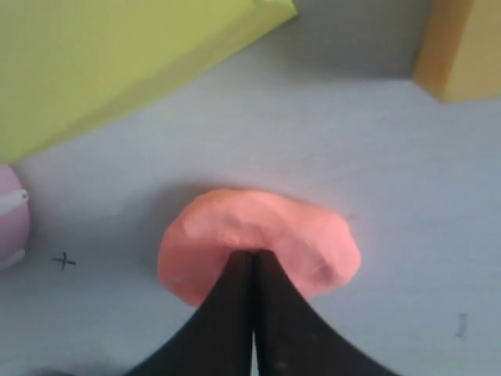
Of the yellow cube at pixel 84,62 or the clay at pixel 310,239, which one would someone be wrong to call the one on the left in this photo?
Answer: the clay
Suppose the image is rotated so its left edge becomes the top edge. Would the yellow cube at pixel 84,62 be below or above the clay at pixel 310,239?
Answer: above
